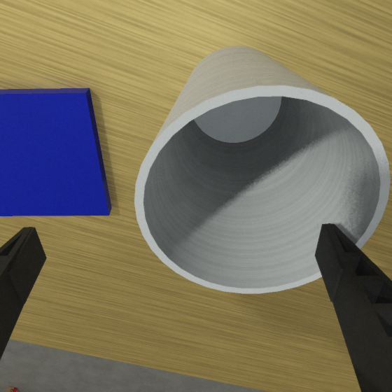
Input: Determine the distance from the tile near (50, 154) to the cup near (256, 176). Reply in plain English.
Output: My estimate is 0.128 metres.
Input: Checking: how far is the tile near (50, 154) from my camera right now? Reply in plain English.
Output: Maybe 0.225 metres.
Input: farther from camera: the point at (385, 75) or the point at (181, 351)? Reply in plain English.
Output: Probably the point at (181, 351).
Input: The point at (221, 85) and the point at (219, 207): which is further from the camera? Reply in plain English.
Output: The point at (219, 207) is the more distant one.
Input: please estimate depth for the cup near (256, 176)
Reply in plain English.
Output: 0.195 metres.
Input: Judging by depth only, is the point at (18, 169) nearer to the viewer than the point at (114, 34)? Return a boolean.
Output: false
Input: is the camera less than 0.15 metres away from the point at (13, 218)
Return a boolean.
Output: false
